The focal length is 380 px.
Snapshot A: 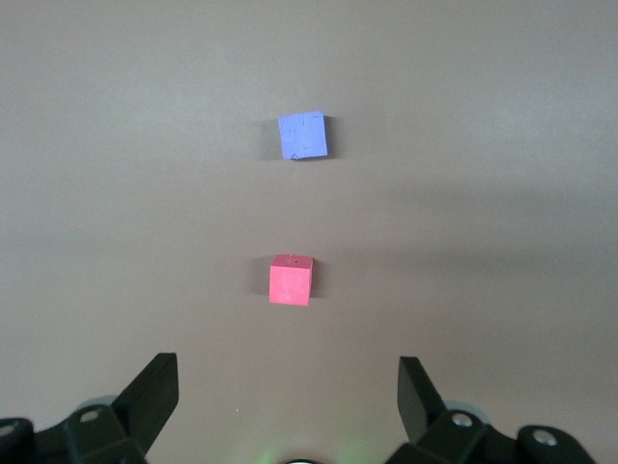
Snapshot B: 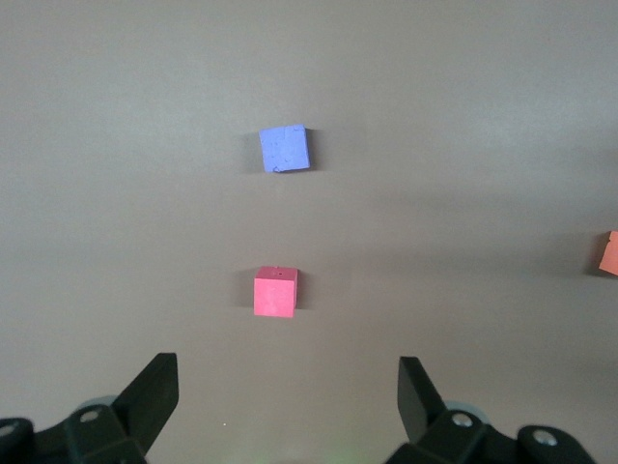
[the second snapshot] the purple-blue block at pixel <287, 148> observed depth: 513 millimeters
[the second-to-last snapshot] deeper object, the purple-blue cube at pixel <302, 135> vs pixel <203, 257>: Pixel <203, 257>
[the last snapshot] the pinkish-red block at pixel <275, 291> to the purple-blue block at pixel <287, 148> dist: 208 millimeters
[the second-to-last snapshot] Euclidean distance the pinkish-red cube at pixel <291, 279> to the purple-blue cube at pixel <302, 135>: 209 millimeters
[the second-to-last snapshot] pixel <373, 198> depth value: 579 millimeters
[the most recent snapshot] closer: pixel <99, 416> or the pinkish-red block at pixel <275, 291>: Pixel <99, 416>
